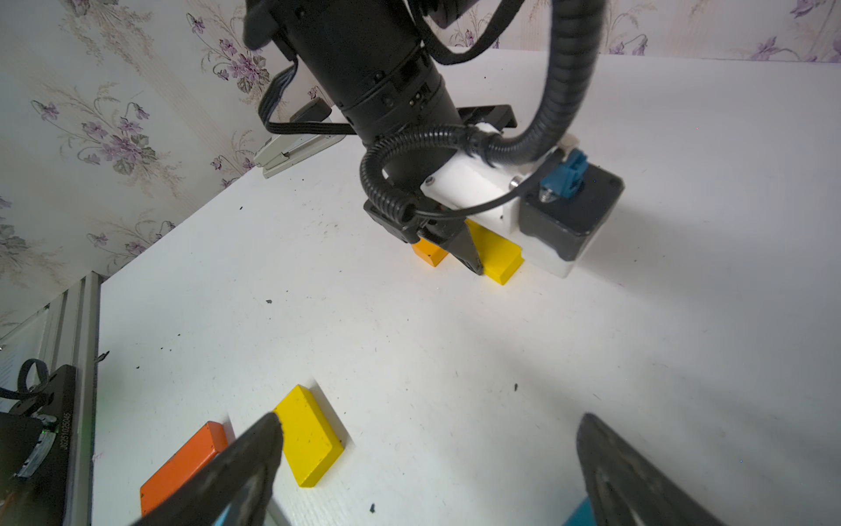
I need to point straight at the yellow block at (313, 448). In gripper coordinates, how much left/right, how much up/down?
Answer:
Go 3.0 in to the left and 4.3 in down.
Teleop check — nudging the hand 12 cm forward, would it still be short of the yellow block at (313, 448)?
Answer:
No
